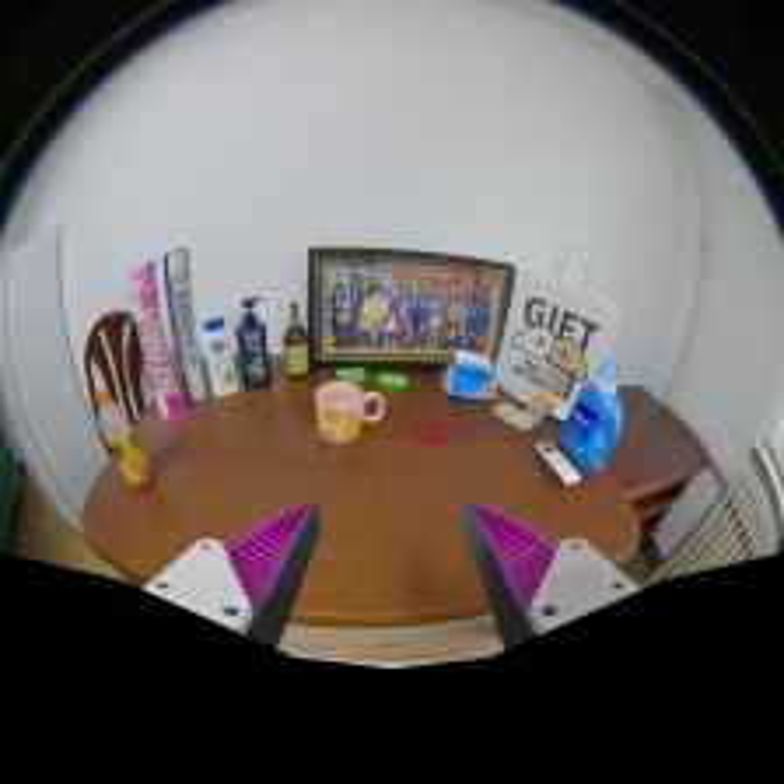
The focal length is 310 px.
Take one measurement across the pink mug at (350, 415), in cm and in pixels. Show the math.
Physical size ~ 11.1 cm
Endpoints: (350, 386), (350, 439)
Size in the image = 439 - 386 = 53 px
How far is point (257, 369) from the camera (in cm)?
74.7
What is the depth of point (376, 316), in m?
0.873
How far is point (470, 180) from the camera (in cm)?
74.6
